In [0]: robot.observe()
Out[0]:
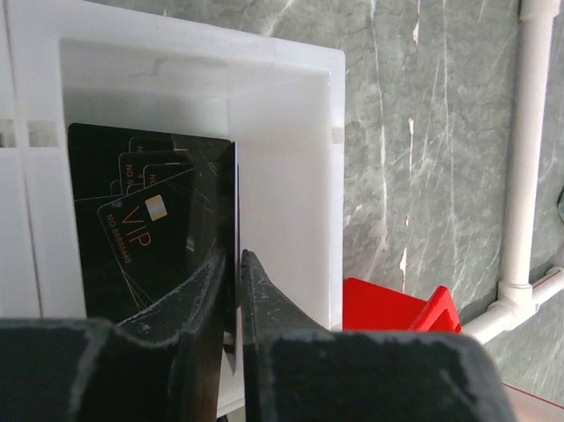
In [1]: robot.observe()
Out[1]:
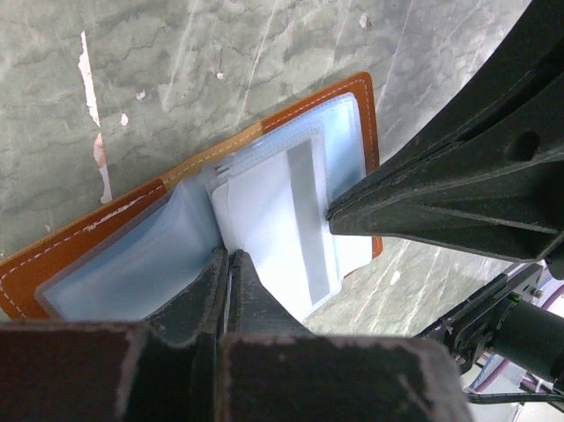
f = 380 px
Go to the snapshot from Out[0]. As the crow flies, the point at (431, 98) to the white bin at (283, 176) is 22.4cm.
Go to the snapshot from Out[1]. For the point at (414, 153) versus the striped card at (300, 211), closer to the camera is the point at (414, 153).
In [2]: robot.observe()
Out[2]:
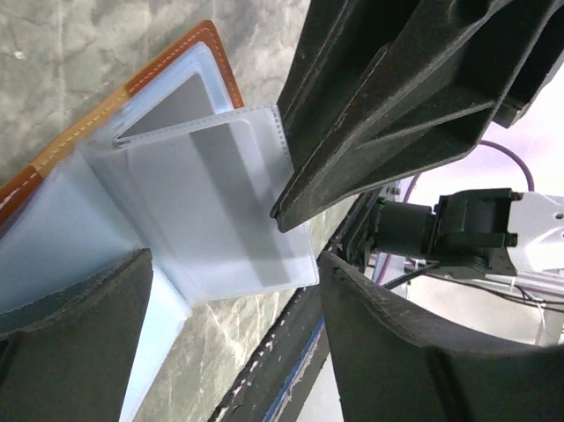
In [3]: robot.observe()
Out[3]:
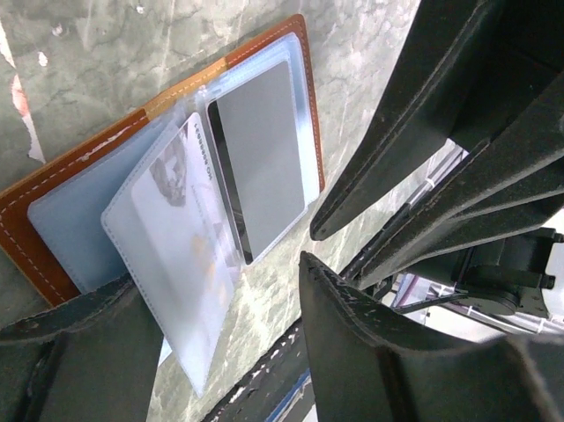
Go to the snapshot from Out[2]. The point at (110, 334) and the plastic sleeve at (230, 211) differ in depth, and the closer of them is the point at (110, 334).
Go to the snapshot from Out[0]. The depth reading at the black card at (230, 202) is 20.8cm.
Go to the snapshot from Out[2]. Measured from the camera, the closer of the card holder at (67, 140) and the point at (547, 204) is the card holder at (67, 140).
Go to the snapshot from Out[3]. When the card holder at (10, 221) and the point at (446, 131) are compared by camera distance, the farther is the point at (446, 131).
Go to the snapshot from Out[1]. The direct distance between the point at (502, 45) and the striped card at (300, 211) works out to 8.8cm.
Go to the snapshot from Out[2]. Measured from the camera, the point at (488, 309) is 96.1cm away.
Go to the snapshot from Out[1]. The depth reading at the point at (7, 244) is 10.1cm.
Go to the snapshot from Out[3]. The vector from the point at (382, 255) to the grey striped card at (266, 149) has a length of 7.7cm.
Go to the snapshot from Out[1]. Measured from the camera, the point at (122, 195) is 11.9cm away.
